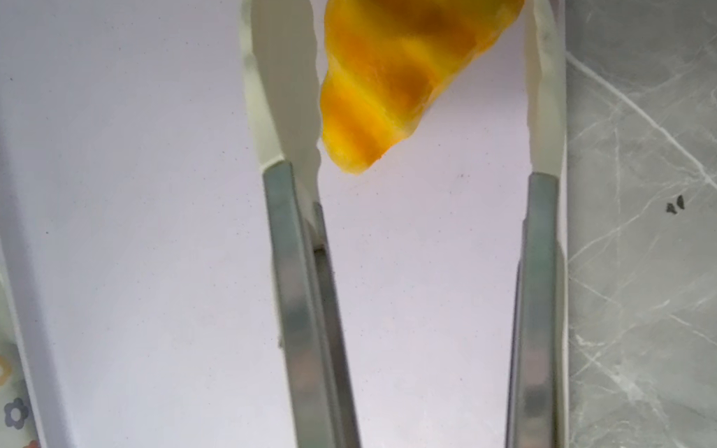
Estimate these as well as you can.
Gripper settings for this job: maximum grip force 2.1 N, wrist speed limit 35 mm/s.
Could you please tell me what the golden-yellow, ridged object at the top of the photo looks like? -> A croissant
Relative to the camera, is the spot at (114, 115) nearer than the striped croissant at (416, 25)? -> No.
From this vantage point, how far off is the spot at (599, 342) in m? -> Looks like 0.209 m.
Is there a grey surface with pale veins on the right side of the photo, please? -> Yes, there is.
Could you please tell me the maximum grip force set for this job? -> The maximum grip force is set to 2.1 N.
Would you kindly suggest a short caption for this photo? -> Gripper reaching over a white tray
